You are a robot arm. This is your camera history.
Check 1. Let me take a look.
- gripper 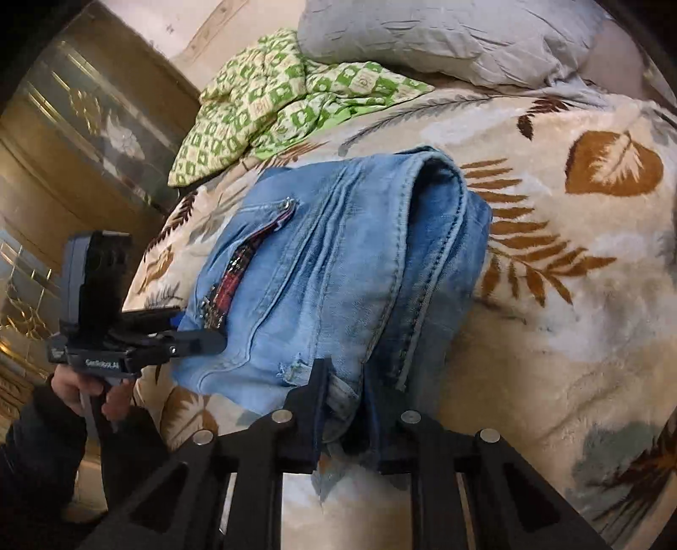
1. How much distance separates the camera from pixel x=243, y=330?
The range from the camera to pixel x=243, y=330 is 0.155 meters.
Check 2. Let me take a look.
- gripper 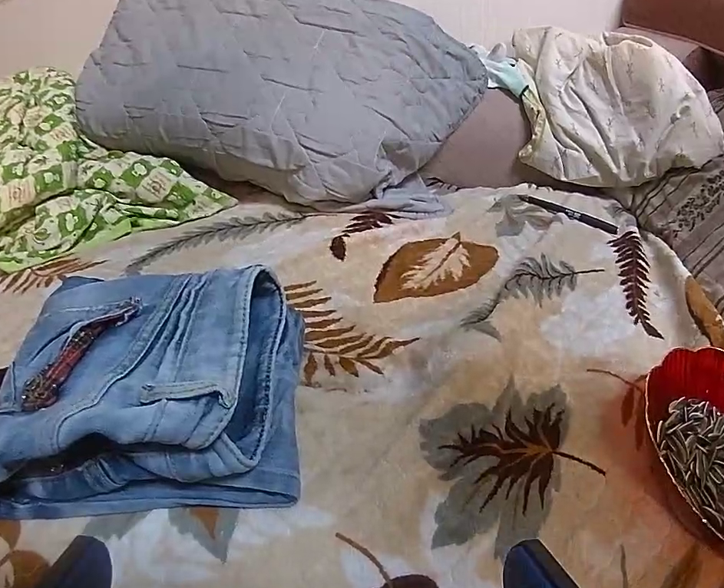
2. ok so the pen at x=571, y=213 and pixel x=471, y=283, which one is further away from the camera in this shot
Of the pen at x=571, y=213 and pixel x=471, y=283, the one farther from the camera is the pen at x=571, y=213.
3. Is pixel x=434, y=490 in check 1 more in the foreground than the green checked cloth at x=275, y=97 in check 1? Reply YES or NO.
YES
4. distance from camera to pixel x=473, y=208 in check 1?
The z-distance from the camera to pixel x=473, y=208 in check 1 is 0.137 meters.
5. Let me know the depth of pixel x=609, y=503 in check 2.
The camera sees pixel x=609, y=503 in check 2 at a depth of 0.256 meters.
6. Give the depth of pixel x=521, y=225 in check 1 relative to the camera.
The distance from the camera to pixel x=521, y=225 in check 1 is 0.144 meters.
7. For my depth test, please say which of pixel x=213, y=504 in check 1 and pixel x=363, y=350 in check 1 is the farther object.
Between pixel x=213, y=504 in check 1 and pixel x=363, y=350 in check 1, the more distant from the lens is pixel x=363, y=350 in check 1.
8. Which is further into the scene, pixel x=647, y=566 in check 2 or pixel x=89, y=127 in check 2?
Of the two, pixel x=647, y=566 in check 2 and pixel x=89, y=127 in check 2, the farther is pixel x=89, y=127 in check 2.
